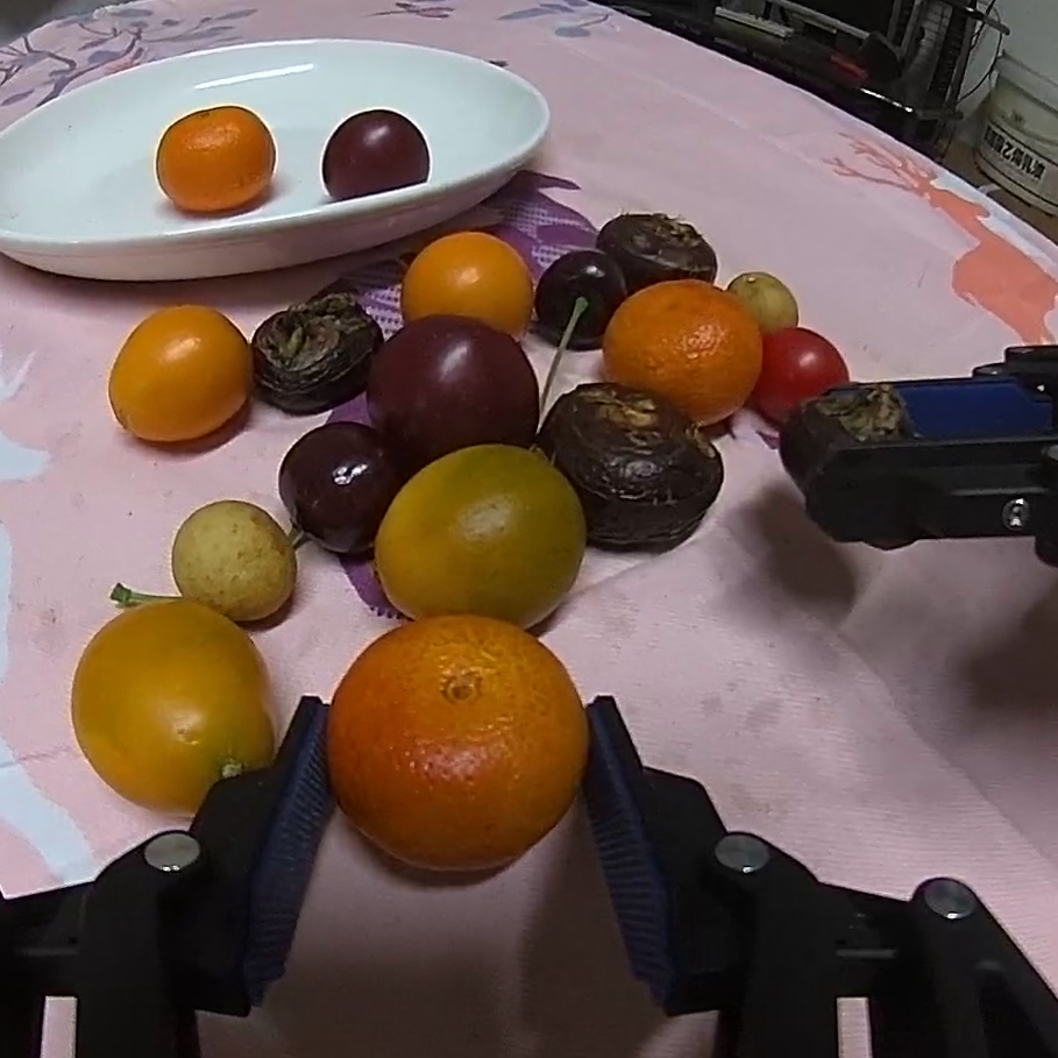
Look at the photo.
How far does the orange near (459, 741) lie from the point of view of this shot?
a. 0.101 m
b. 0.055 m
a
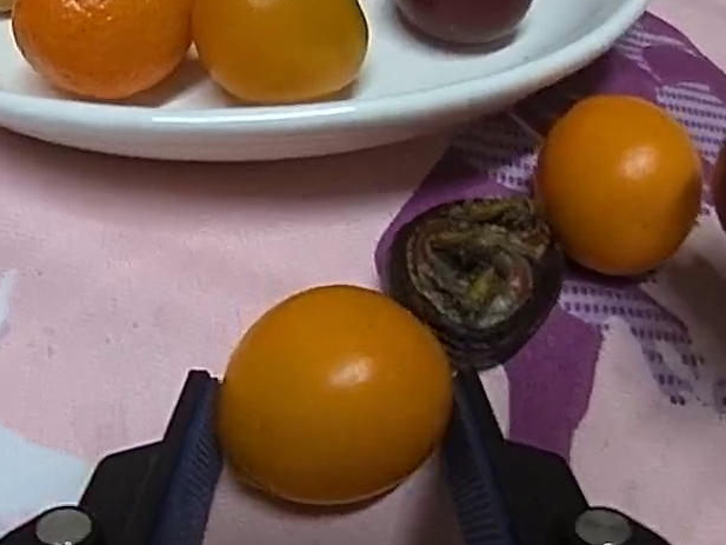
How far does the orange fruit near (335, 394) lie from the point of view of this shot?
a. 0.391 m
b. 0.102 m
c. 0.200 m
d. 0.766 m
b
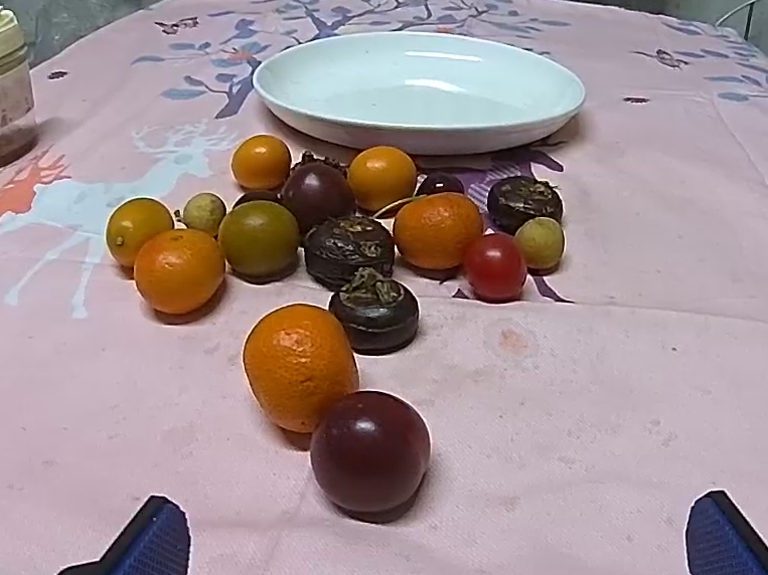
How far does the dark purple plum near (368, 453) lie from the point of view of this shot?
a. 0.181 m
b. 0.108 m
a
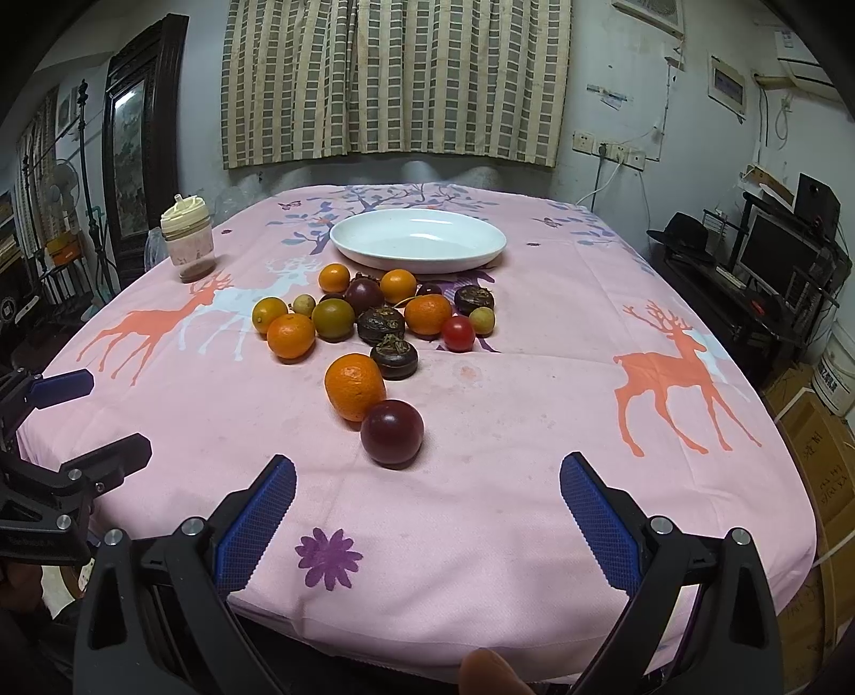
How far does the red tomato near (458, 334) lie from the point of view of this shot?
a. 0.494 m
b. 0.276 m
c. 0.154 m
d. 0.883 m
b
